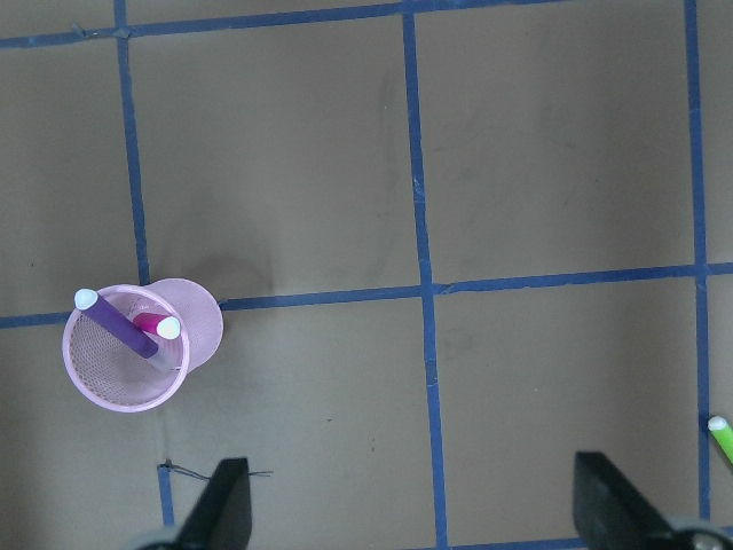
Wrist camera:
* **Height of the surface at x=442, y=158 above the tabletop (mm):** 0
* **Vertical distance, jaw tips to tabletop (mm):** 307
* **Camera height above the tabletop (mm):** 463
